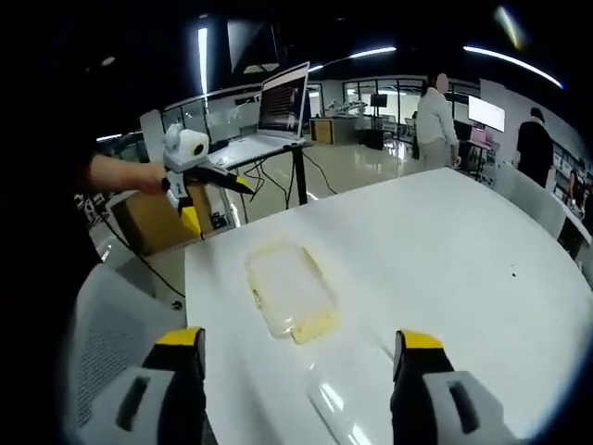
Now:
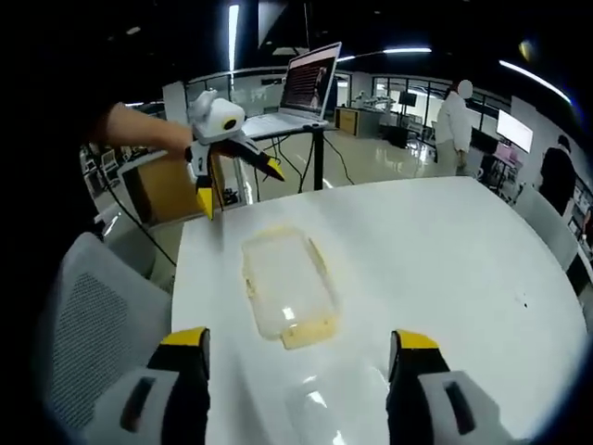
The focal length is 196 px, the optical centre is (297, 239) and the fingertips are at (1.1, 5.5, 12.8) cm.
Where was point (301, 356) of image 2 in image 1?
[311, 348]
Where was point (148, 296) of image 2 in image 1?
[162, 316]
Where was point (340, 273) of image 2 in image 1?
[335, 274]
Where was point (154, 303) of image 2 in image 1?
[169, 321]
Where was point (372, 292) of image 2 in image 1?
[366, 287]
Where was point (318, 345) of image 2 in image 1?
[324, 336]
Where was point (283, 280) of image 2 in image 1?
[285, 287]
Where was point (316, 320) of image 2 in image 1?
[319, 316]
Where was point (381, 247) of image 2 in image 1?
[369, 246]
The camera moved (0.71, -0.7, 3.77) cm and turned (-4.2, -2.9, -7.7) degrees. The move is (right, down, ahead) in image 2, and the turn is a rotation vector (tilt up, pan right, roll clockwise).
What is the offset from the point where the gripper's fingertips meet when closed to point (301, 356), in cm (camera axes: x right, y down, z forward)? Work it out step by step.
Match in image 1: (311, 348)
Lens distortion: too large to triangulate
Depth ~ 18.7 cm
Right of the camera ~ 0.4 cm
Down from the camera ~ 12.9 cm
From the fingertips = (right, down, depth) - fingertips = (0.4, 12.9, 18.7) - (1.1, 5.5, 12.8) = (-0.7, 7.4, 5.9) cm
Would the fingertips close on that exact spot? no
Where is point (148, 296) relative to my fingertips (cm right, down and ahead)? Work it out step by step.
Match in image 1: (162, 316)
Lens distortion: too large to triangulate
Depth ~ 21.1 cm
Right of the camera ~ -21.3 cm
Down from the camera ~ 8.2 cm
From the fingertips = (right, down, depth) - fingertips = (-21.3, 8.2, 21.1) - (1.1, 5.5, 12.8) = (-22.4, 2.7, 8.3) cm
Would the fingertips close on that exact spot? no
